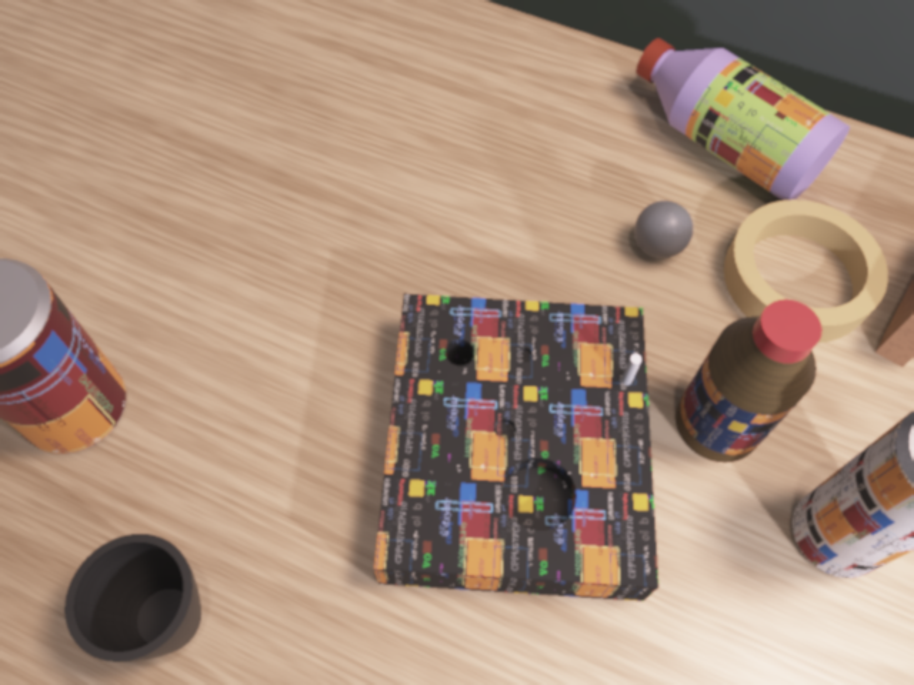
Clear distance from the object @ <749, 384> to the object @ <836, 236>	5.2 centimetres
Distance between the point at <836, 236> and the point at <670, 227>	12.5 centimetres
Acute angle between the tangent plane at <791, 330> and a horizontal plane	0°
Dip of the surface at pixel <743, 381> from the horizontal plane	60°
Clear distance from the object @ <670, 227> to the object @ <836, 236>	2.8 centimetres
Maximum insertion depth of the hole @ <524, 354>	0.4 centimetres
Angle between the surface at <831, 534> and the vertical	0°
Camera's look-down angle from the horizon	62°
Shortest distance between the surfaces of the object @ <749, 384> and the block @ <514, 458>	2.5 centimetres
